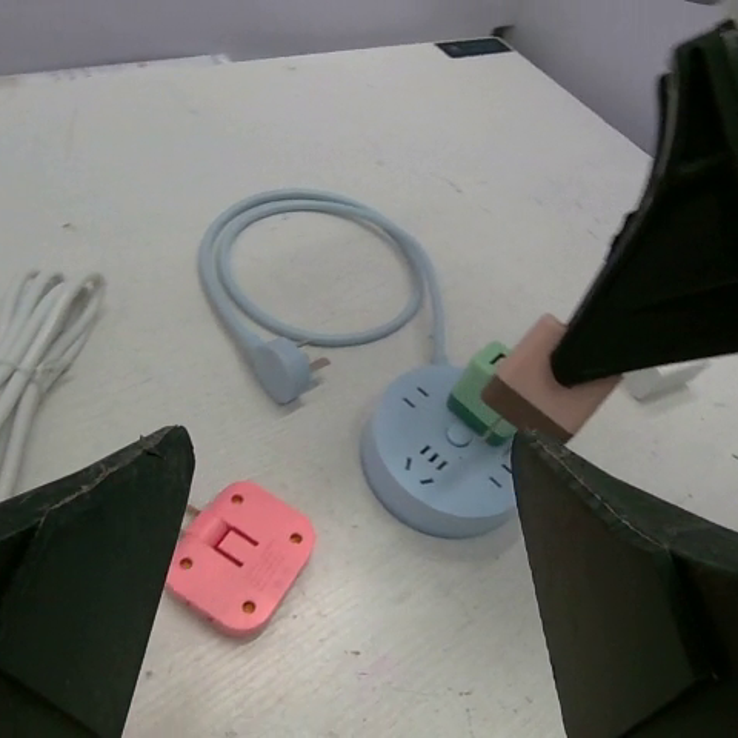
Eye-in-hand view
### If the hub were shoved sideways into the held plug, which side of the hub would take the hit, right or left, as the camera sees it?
right

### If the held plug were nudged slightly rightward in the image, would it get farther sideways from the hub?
yes

